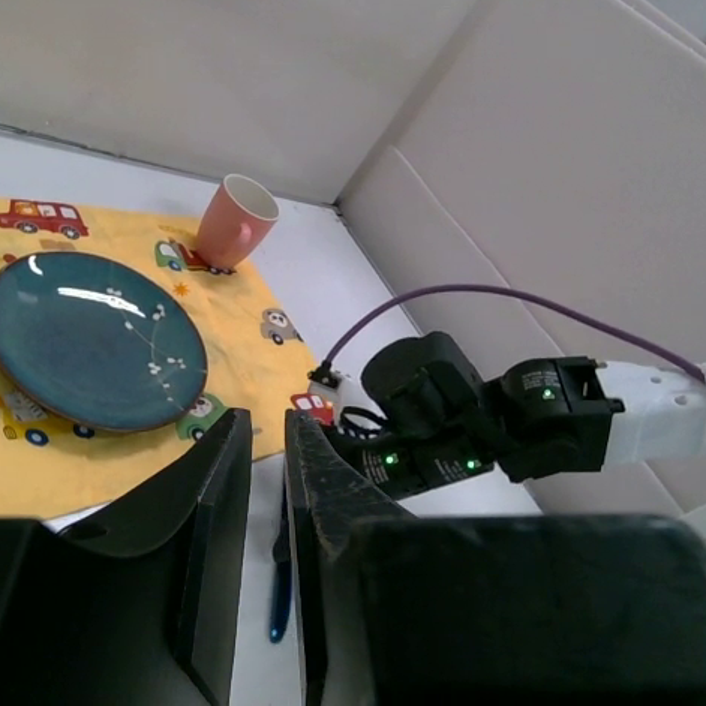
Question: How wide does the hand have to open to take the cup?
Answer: 7.7 cm.

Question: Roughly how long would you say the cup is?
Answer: 12.0 cm.

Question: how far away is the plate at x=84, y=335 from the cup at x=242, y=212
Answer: 24.5 cm.

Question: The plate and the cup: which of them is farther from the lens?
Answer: The cup.

